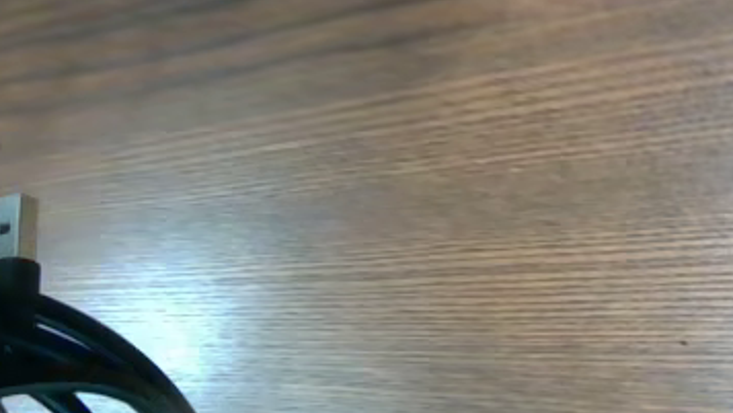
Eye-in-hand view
For this image, is the spot at (518, 3) less than 400 millimetres away from the camera? Reply YES or NO. YES
is the spot at (243, 132) nearer to camera compared to the spot at (467, 46)
Reply YES or NO. NO
In three-dimensional space, how far apart are the spot at (473, 42) and the spot at (64, 27)? A rough figure will do. Say it as you would aloud. one hundred thirty-five millimetres
For this image, is the camera closer to the spot at (64, 27) or not, when compared with the spot at (633, 169)? Reply YES or NO. NO
Is the spot at (473, 42) or the spot at (177, 153) the nearer one? the spot at (473, 42)
